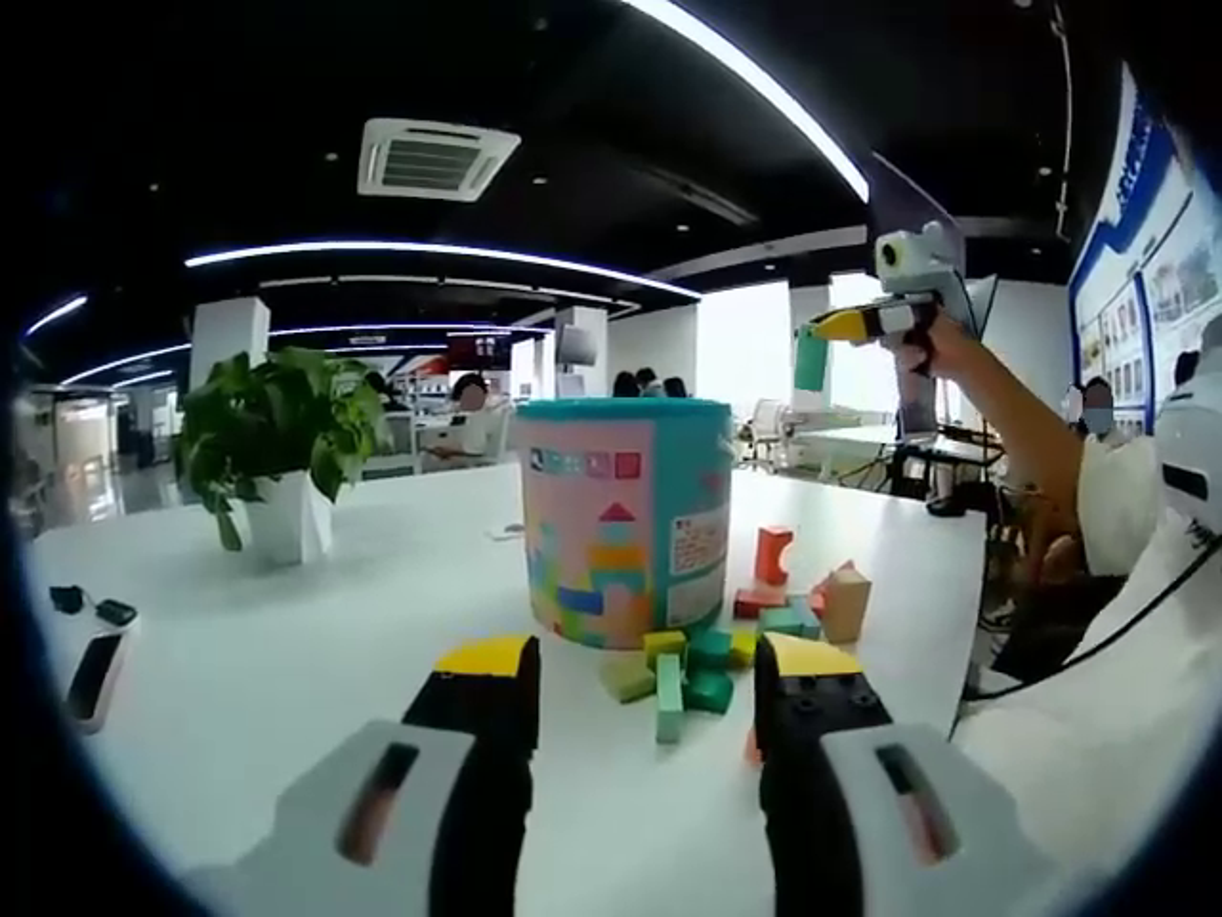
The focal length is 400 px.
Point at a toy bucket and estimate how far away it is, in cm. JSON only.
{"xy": [621, 516], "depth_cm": 29.4}
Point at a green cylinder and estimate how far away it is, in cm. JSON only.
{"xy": [812, 358], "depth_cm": 31.8}
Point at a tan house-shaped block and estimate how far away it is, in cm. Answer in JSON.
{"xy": [841, 600], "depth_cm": 30.4}
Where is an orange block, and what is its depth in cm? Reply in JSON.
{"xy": [770, 553], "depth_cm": 43.0}
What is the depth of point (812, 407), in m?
4.756
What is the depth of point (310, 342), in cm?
474.1
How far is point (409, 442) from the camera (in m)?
2.475
